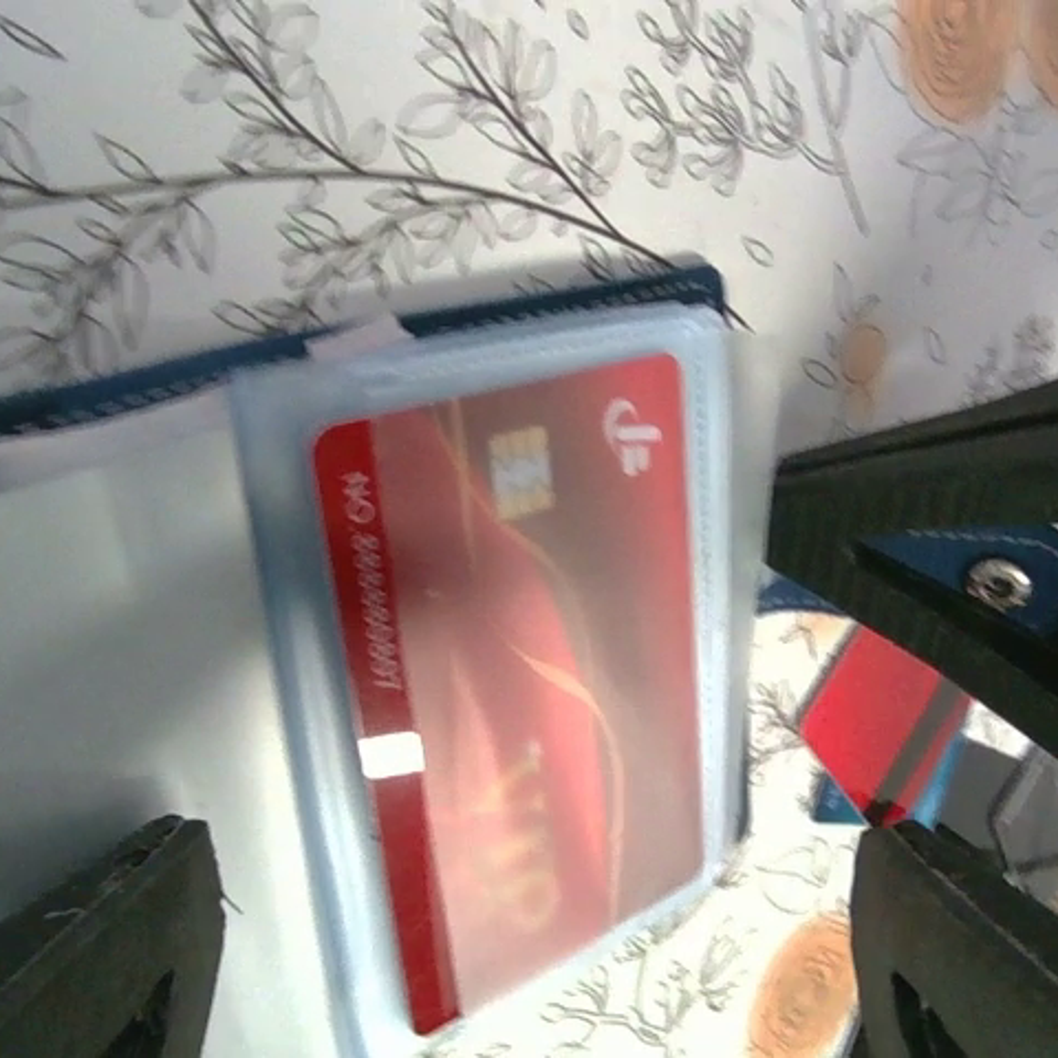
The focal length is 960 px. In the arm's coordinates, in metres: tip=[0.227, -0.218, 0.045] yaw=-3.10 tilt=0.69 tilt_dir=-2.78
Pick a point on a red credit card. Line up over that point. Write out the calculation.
Red credit card: at (501, 497)
Spot straight below the gripper: (395, 763)
Offset right in the picture ≈ 0.016 m
Offset up in the picture ≈ 0.031 m
Picture right, in the arm's axes = (cos(yaw), sin(yaw)) = (cos(-3.10), sin(-3.10)) = (-0.999, -0.042)
Picture up, in the arm's axes = (-sin(yaw), cos(yaw)) = (0.042, -0.999)
Move = offset right * picture right + offset up * picture up = 0.016 * (-0.999, -0.042) + 0.031 * (0.042, -0.999) = (-0.015, -0.032) m
Target = tip + move = (0.227, -0.218) + (-0.015, -0.032) = (0.212, -0.250) m
Length of the move = sqrt((-0.015)^2 + (-0.032)^2) = 0.035 m
Lined up before the move (within 0.02 m)? 0.035 >= 0.02, so no
